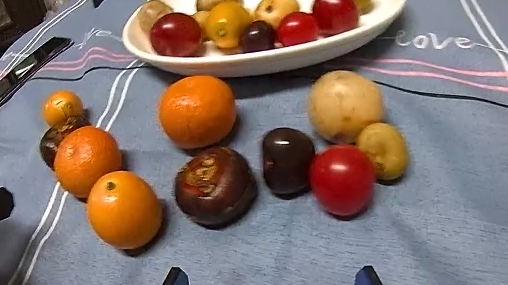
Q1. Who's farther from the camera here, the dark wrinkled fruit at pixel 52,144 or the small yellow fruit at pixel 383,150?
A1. The dark wrinkled fruit.

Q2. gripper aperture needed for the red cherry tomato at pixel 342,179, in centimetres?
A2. 2.9 cm.

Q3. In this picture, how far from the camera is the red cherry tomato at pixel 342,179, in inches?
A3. 5.5 in.

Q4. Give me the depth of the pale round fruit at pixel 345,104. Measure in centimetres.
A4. 16.1 cm.

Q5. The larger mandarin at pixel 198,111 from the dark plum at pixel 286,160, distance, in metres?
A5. 0.057 m.

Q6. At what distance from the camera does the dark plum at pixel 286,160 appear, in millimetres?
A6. 155 mm.

